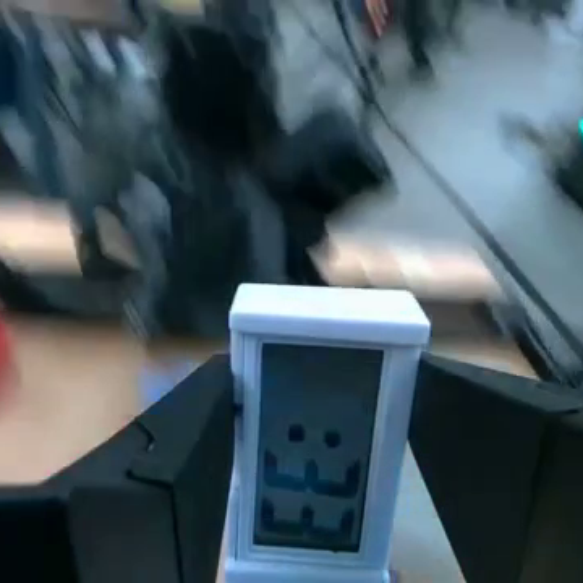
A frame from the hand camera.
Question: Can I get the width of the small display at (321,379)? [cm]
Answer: About 2.1 cm.

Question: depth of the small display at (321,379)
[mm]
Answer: About 95 mm.

